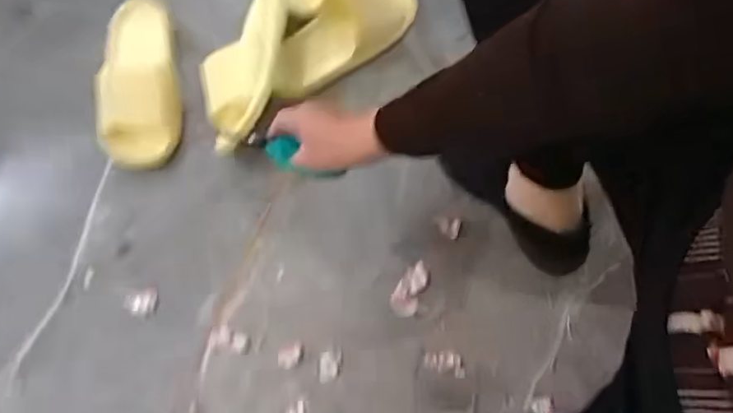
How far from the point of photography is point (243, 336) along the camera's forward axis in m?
0.724

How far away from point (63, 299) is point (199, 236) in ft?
0.596

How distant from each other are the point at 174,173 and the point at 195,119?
3.04 inches

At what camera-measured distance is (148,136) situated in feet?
2.579

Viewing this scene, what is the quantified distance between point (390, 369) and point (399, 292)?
9.4 centimetres

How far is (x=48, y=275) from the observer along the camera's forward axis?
86.5 cm

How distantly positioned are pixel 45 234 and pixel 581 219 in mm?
739

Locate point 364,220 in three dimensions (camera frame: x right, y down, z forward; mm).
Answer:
(-2, 19, 766)

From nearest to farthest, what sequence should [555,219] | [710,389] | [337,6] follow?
[710,389] → [555,219] → [337,6]

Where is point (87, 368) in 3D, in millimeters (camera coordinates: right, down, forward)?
(-342, 199, 739)

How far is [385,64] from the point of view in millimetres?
827

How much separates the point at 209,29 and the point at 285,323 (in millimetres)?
426

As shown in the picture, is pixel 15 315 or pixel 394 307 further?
pixel 15 315

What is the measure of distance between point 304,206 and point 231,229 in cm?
9.8

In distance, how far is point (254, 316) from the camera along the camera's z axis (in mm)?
730

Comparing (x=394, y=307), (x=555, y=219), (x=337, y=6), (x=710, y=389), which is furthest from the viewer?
(x=337, y=6)

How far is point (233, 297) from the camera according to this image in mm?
739

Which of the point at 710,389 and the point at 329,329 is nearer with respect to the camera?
the point at 710,389

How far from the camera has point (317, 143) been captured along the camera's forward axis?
55.5 cm

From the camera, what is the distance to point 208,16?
84.2 cm

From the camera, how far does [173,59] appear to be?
797 millimetres

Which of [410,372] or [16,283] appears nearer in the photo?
[410,372]

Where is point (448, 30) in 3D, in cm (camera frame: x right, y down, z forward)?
(12.7, -27.0, 88.3)
